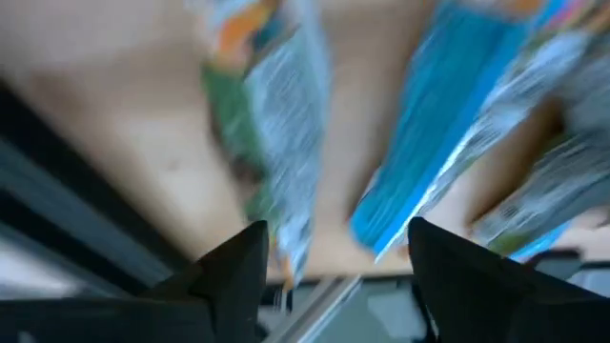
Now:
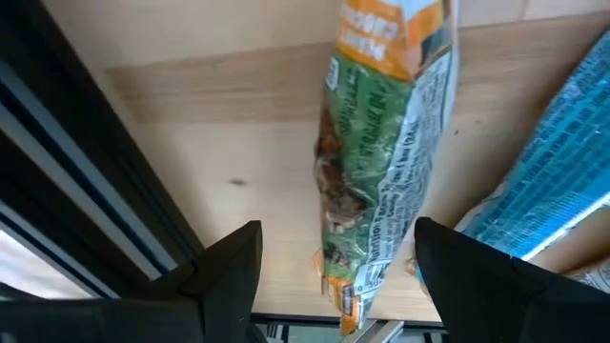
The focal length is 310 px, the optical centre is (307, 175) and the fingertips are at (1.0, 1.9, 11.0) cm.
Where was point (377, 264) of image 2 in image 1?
[297, 221]
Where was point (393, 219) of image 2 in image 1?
[299, 180]
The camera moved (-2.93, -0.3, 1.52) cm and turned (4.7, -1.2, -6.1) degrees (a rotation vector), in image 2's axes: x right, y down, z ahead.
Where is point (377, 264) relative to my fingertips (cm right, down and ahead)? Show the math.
Same point in image 1: (297, 221)
Lens distortion: small
With the camera's turn undone = (297, 221) rotated by (-4.7, 1.2, 6.1) degrees = (297, 246)
Parallax in x = 297 - 377 = -80 px
Pixels from centre = 297 - 307 = -10 px
Depth = (focal length * move right - pixels from centre * move ahead) / parallax = (310 * (-2.93) - (-10) * 1.52) / (-80) = (-908.3 - (-15.2)) / (-80) = -893.1 / (-80) = 11.2 cm
Right of the camera = (x - centre x) * depth / focal length = (377 - 307) * 11.2 / 310 = 2.5 cm
Down from the camera = (y - centre y) * depth / focal length = (264 - 175) * 11.2 / 310 = 3.2 cm
From the fingertips = (right, down, depth) - fingertips = (2.5, 3.2, 11.2) - (1.0, 1.9, 11.0) = (1.5, 1.3, 0.2) cm
Between the fingers? maybe
